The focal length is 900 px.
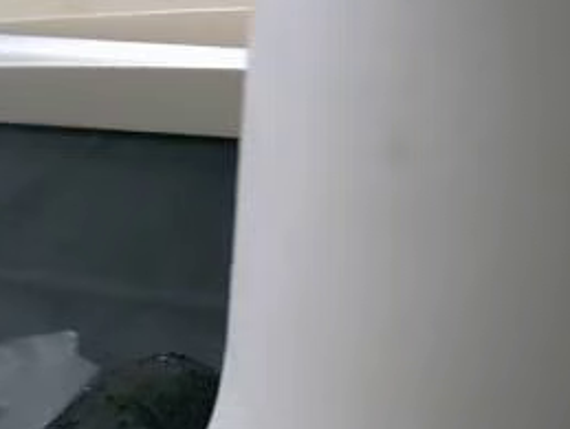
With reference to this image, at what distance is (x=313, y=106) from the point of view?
6.2cm

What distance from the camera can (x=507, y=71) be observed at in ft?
0.179

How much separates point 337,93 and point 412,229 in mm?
11

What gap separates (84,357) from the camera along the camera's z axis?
0.308m

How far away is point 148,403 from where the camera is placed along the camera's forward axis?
0.078 metres

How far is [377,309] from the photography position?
0.187 feet

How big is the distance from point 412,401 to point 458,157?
0.051 feet

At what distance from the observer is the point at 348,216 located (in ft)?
0.194

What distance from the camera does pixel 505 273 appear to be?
2.14 inches

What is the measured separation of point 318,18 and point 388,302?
0.067ft

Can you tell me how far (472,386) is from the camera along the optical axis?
0.055m

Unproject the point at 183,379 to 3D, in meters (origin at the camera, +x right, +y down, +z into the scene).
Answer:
(-0.009, 0.016, 0.085)

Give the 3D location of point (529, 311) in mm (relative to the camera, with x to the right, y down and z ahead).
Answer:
(15, 6, 55)

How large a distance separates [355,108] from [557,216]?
0.049ft

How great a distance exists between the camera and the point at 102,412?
0.075 meters

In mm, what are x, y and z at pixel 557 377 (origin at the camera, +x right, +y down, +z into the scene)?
(17, 10, 55)
